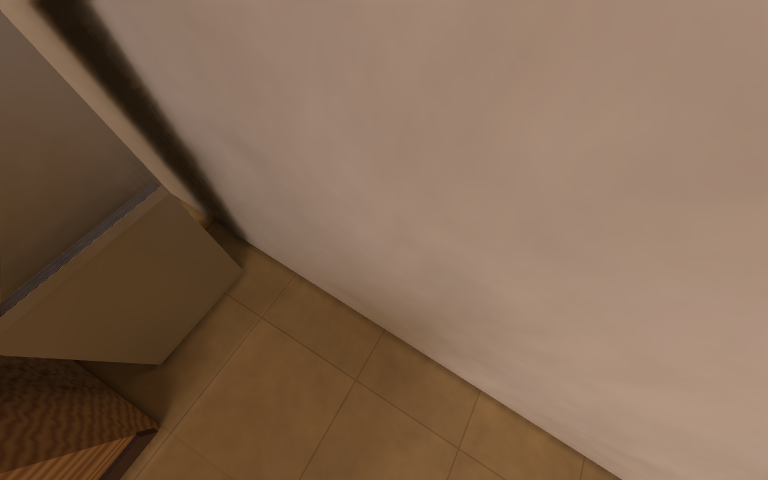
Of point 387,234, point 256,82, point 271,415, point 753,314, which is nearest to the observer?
point 753,314

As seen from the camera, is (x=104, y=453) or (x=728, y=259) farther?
(x=104, y=453)

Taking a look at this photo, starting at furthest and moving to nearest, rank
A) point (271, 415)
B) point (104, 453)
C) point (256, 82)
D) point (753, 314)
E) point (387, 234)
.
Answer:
point (271, 415) > point (104, 453) > point (387, 234) > point (256, 82) > point (753, 314)

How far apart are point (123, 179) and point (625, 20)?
1.05 metres

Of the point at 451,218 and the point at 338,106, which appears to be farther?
the point at 451,218

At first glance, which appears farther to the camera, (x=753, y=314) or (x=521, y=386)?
(x=521, y=386)

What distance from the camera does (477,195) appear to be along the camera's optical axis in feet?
1.49

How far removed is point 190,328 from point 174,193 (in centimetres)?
82.0

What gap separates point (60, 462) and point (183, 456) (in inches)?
20.73

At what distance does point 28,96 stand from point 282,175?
0.47m

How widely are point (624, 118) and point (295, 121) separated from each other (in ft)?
1.62

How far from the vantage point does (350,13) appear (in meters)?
0.33

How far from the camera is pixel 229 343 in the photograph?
1.49m

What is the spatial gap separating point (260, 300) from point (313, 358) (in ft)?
1.41

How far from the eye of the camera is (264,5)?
1.266 ft

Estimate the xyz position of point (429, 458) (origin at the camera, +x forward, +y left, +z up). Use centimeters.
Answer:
(140.0, -21.9, -105.0)

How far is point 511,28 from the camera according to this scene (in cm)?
26.7

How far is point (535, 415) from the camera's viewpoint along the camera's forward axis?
1368mm

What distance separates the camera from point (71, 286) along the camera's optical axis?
817 millimetres

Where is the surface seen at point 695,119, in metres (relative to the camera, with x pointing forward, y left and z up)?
(0.249, -0.267, 0.103)

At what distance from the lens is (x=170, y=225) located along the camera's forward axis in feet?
3.33

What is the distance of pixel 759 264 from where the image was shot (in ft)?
1.03

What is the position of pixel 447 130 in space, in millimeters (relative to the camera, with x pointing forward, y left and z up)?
(389, -85, 146)
